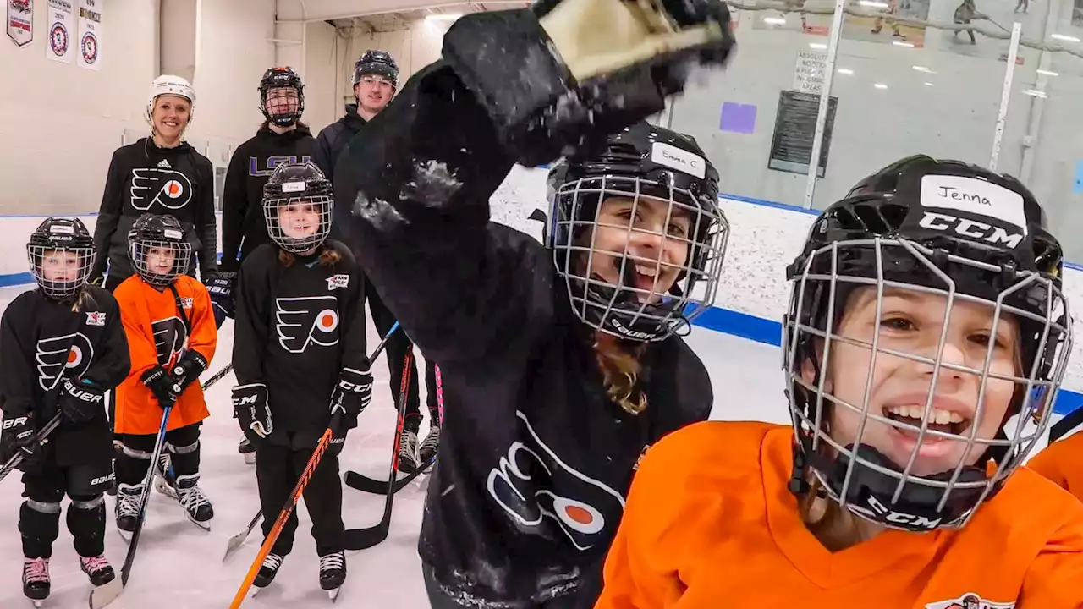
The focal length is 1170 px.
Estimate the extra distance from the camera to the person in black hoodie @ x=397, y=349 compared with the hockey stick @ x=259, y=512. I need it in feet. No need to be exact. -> 3
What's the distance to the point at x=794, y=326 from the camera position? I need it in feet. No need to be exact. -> 7
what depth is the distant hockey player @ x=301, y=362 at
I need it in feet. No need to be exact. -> 13
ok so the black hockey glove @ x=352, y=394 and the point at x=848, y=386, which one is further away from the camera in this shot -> black hockey glove @ x=352, y=394
